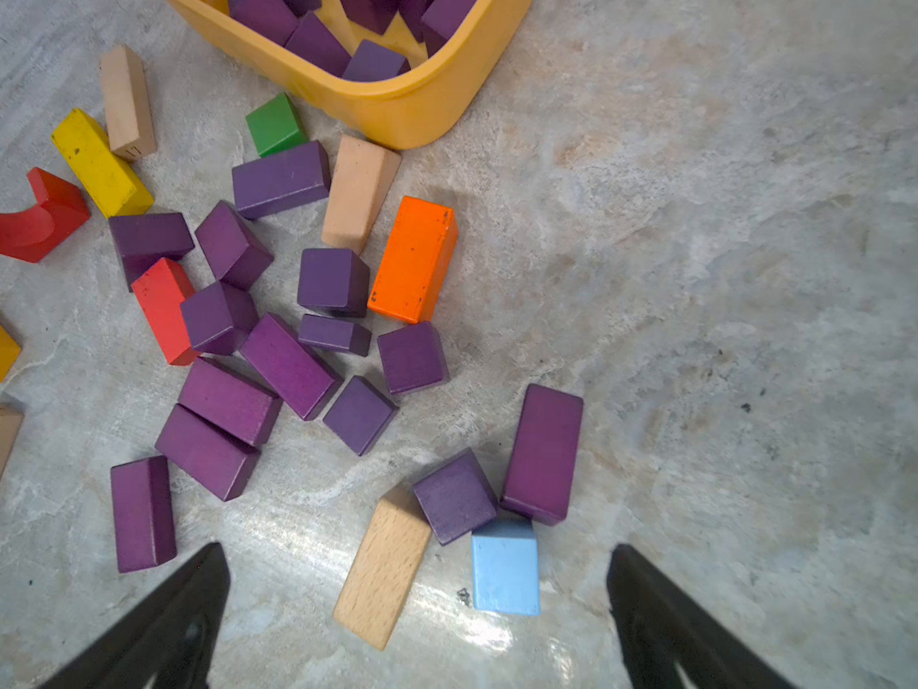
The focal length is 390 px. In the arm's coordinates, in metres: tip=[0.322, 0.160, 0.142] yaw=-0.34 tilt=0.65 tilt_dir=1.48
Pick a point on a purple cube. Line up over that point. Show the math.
Purple cube: at (544, 448)
Where the gripper would land: (466, 487)
Offset right in the picture: about 0.040 m
Offset up in the picture: about 0.018 m
Picture right, in the arm's axes = (cos(yaw), sin(yaw)) = (cos(-0.34), sin(-0.34)) = (0.943, -0.333)
Picture up, in the arm's axes = (-sin(yaw), cos(yaw)) = (0.333, 0.943)
Move = offset right * picture right + offset up * picture up = 0.040 * (0.943, -0.333) + 0.018 * (0.333, 0.943) = (0.044, 0.004) m
Goal = tip + move = (0.322, 0.160) + (0.044, 0.004) = (0.366, 0.164) m
Length of the move = sqrt(0.044^2 + 0.004^2) = 0.044 m
Lined up to begin with (within 0.02 m)? 0.044 >= 0.02, so no
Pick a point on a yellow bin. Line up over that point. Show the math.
Yellow bin: at (403, 111)
Where the gripper would land: (466, 487)
Offset right in the picture: about -0.028 m
Offset up in the picture: about 0.178 m
Picture right, in the arm's axes = (cos(yaw), sin(yaw)) = (cos(-0.34), sin(-0.34)) = (0.943, -0.333)
Picture up, in the arm's axes = (-sin(yaw), cos(yaw)) = (0.333, 0.943)
Move = offset right * picture right + offset up * picture up = -0.028 * (0.943, -0.333) + 0.178 * (0.333, 0.943) = (0.033, 0.177) m
Goal = tip + move = (0.322, 0.160) + (0.033, 0.177) = (0.355, 0.337) m
Length of the move = sqrt(0.033^2 + 0.177^2) = 0.180 m
Lined up to begin with (within 0.02 m)? 0.180 >= 0.02, so no
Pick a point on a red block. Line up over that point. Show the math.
Red block: at (24, 235)
Where the gripper would land: (466, 487)
Offset right in the picture: about -0.320 m
Offset up in the picture: about 0.152 m
Picture right, in the arm's axes = (cos(yaw), sin(yaw)) = (cos(-0.34), sin(-0.34)) = (0.943, -0.333)
Picture up, in the arm's axes = (-sin(yaw), cos(yaw)) = (0.333, 0.943)
Move = offset right * picture right + offset up * picture up = -0.320 * (0.943, -0.333) + 0.152 * (0.333, 0.943) = (-0.251, 0.250) m
Goal = tip + move = (0.322, 0.160) + (-0.251, 0.250) = (0.071, 0.410) m
Length of the move = sqrt((-0.251)^2 + 0.250^2) = 0.354 m
Lined up to begin with (within 0.02 m)? 0.354 >= 0.02, so no
